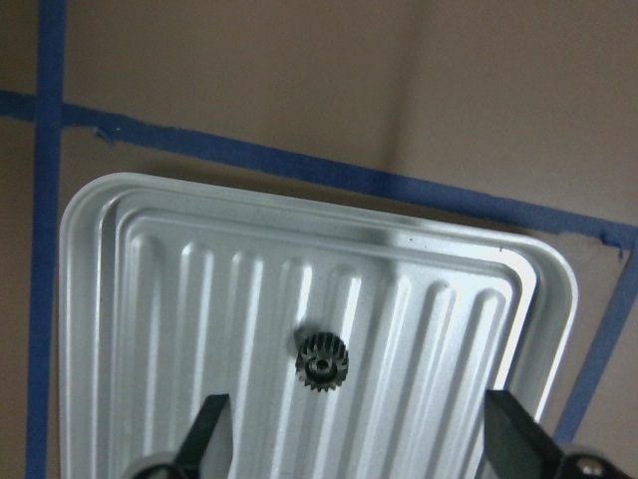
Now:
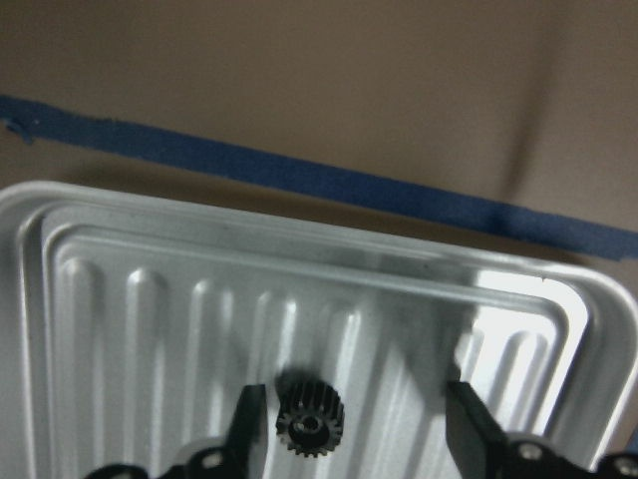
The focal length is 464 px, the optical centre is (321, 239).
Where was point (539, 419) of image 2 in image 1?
[503, 363]
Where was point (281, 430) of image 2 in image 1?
[300, 369]
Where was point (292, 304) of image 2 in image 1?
[308, 270]
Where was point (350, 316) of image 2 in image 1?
[353, 279]
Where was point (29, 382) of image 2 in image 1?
[98, 336]
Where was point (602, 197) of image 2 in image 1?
[542, 185]
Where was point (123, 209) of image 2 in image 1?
[181, 195]
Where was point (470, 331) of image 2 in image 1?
[445, 291]
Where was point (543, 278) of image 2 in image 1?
[501, 248]
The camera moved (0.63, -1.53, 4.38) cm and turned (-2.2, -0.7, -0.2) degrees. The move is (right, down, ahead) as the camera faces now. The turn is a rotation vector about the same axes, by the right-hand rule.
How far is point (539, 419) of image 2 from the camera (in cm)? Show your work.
Same point in image 1: (503, 363)
Lens distortion: small
Corrected for the turn = (503, 363) rotated by (2.2, 0.7, 0.2) degrees = (507, 345)
Disparity in y = 345 - 419 = -74 px
Pixels from centre = 345 - 239 = 106 px
Depth = (focal length · move down - pixels from centre · move ahead) / disparity = (464 · (-1.53) - 106 · 4.38) / (-74) = (-709.92 - 464.28) / (-74) = -1174.2 / (-74) = 15.9 cm
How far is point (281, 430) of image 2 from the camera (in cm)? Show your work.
Same point in image 1: (300, 369)
Lens distortion: small
Corrected for the turn = (300, 369) rotated by (2.2, 0.7, 0.2) degrees = (305, 350)
Disparity in y = 350 - 430 = -80 px
Pixels from centre = 350 - 239 = 111 px
Depth = (focal length · move down - pixels from centre · move ahead) / disparity = (464 · (-1.53) - 111 · 4.38) / (-80) = (-709.92 - 486.18) / (-80) = -1196.1 / (-80) = 15.0 cm
